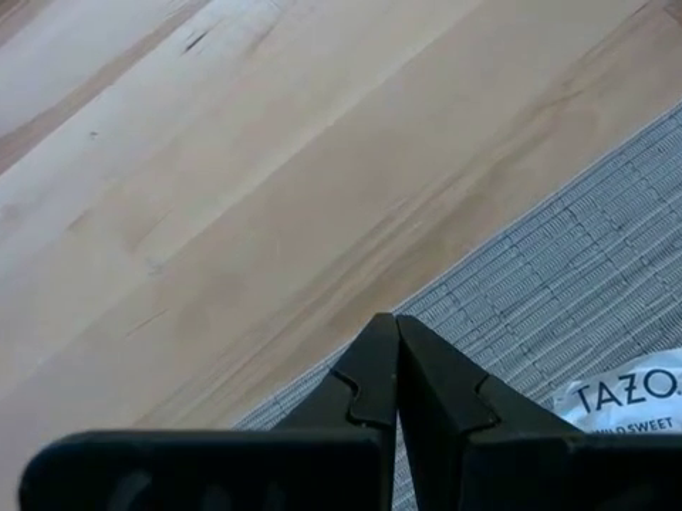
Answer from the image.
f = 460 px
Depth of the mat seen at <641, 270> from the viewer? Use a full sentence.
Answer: The range from the camera to the mat seen at <641, 270> is 16.6 cm.
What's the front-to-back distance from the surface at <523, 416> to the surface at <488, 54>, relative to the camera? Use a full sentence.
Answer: The extra depth of the surface at <488, 54> over the surface at <523, 416> is 13.1 cm.
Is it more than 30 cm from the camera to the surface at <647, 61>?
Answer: No
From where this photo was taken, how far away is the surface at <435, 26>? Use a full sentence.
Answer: The camera sees the surface at <435, 26> at a depth of 19.8 cm.
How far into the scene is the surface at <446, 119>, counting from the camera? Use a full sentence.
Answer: The distance from the camera to the surface at <446, 119> comes out to 19.0 cm.
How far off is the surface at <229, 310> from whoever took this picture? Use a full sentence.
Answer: In this image, the depth of the surface at <229, 310> is roughly 19.2 cm.
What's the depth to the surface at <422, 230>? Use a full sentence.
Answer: Measured from the camera, the surface at <422, 230> is 18.3 cm away.
